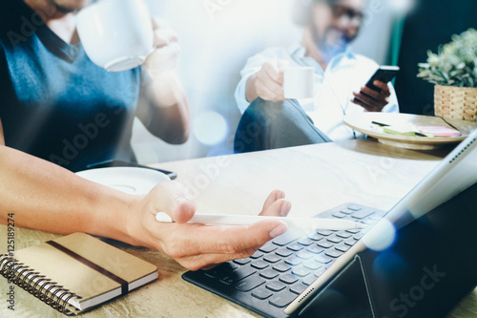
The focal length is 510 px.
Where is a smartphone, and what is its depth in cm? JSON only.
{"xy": [129, 165], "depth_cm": 76.3}
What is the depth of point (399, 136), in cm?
86.3
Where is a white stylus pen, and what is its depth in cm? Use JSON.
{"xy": [259, 218], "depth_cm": 46.8}
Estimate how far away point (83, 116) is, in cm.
98.1
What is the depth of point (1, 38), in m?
0.883
